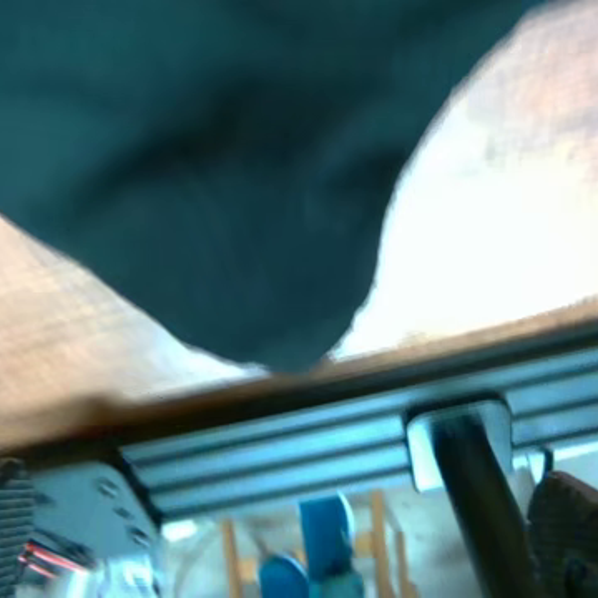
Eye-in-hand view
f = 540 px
What lateral offset separates the black garment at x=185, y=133 from the gripper's fingertips? Roughly is fine. -> 3 cm to the left
Say whether I should move up or down, in my camera's view, to point at the black garment. -> up
For this image, determine the depth of the black garment. Roughly is fine. -> 18 cm
